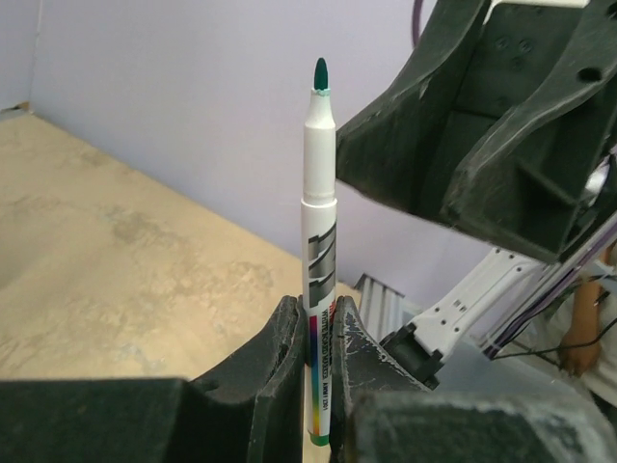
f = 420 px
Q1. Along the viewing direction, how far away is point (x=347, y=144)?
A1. Around 121 millimetres

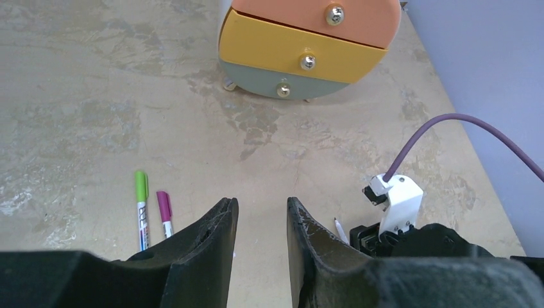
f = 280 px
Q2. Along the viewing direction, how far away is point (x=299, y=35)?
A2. Around 338 millimetres

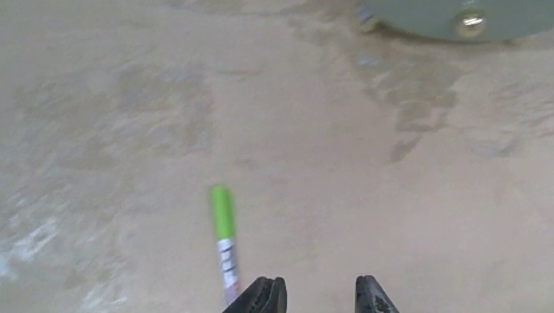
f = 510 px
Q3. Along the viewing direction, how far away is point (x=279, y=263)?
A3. Around 388 millimetres

